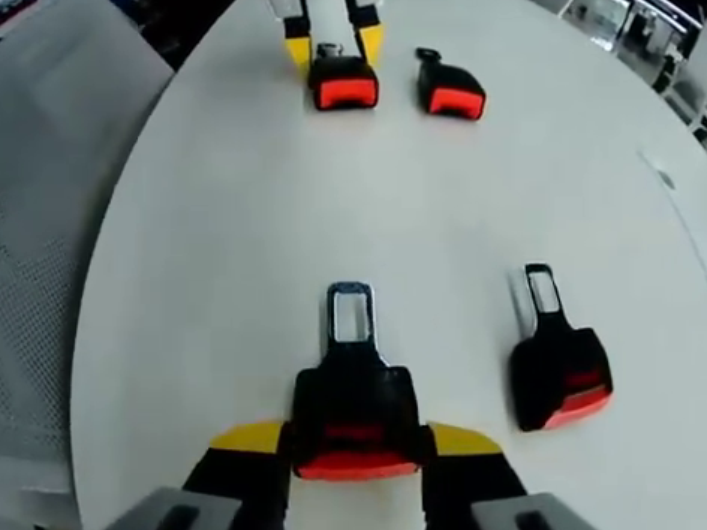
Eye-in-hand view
is the point at x=193, y=445 nearer to camera compared to the point at x=498, y=346
A. No
B. Yes
B
please estimate depth for the point at x=406, y=509
A. 4.2 in
B. 7.0 in
C. 2.5 in
D. 1.5 in
A
What distance separates the point at x=590, y=270 from the camera?
A. 1.4 in
B. 6.7 in
C. 3.1 in
B
